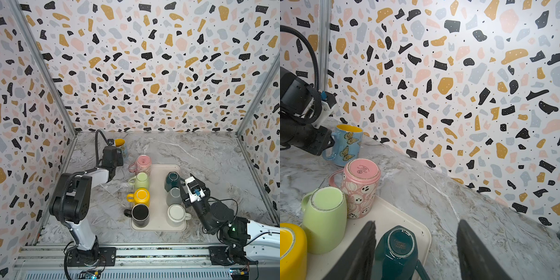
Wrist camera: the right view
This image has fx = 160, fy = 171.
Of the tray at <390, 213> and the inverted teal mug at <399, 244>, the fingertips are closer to the inverted teal mug.
